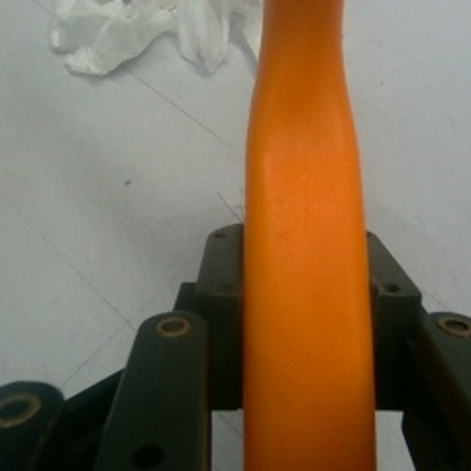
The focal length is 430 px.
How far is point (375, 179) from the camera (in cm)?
20.3
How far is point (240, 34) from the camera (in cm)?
23.6
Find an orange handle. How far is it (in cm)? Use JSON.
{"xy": [311, 401], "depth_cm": 6.9}
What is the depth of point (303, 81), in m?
0.09
